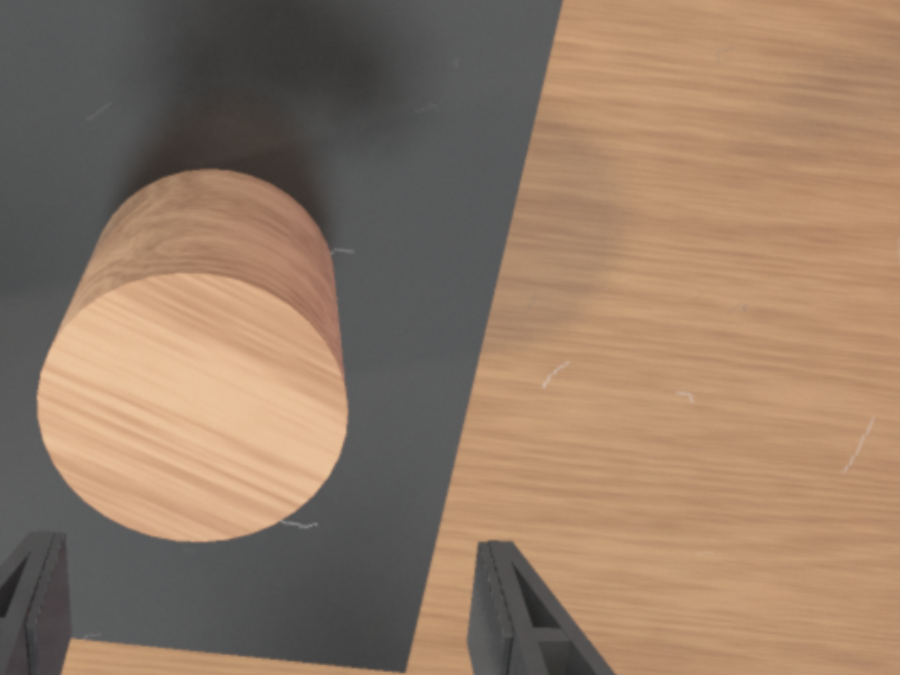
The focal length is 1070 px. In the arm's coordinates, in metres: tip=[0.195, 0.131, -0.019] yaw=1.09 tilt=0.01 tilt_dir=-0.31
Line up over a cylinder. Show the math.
Cylinder: at (200, 361)
Where the gripper would land: (275, 375)
Gap right in the image: about -0.013 m
Gap up in the image: about 0.002 m
Image right, in the arm's axes = (cos(yaw), sin(yaw)) = (cos(1.09), sin(1.09)) = (0.462, 0.887)
Image up, in the arm's axes = (-sin(yaw), cos(yaw)) = (-0.887, 0.462)
Move = gap right * image right + gap up * image up = -0.013 * (0.462, 0.887) + 0.002 * (-0.887, 0.462) = (-0.008, -0.011) m
Target = tip + move = (0.195, 0.131) + (-0.008, -0.011) = (0.187, 0.120) m
Length of the move = sqrt((-0.008)^2 + (-0.011)^2) = 0.014 m
Lined up already (within 0.02 m)? 0.014 < 0.02, so yes
